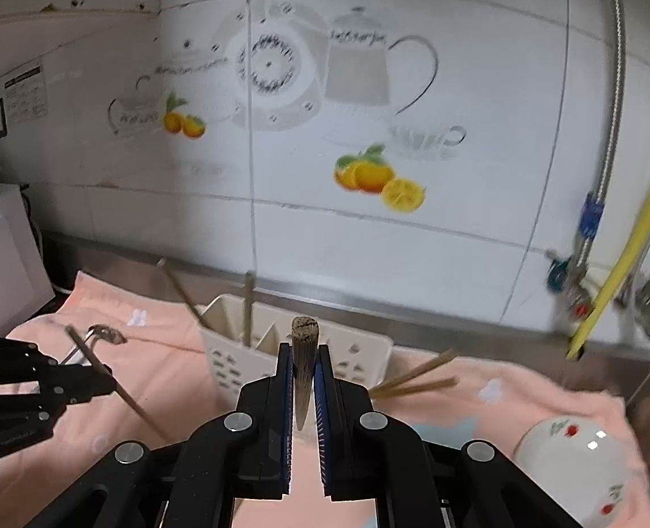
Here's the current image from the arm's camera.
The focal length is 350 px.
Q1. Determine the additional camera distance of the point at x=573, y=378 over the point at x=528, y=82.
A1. ~0.11 metres

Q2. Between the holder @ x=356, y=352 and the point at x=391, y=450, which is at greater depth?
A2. The holder @ x=356, y=352

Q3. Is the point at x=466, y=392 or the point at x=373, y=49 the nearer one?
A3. The point at x=373, y=49

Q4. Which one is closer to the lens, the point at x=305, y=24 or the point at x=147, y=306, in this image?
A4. The point at x=305, y=24

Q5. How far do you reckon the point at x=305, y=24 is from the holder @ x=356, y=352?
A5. ~0.34 metres

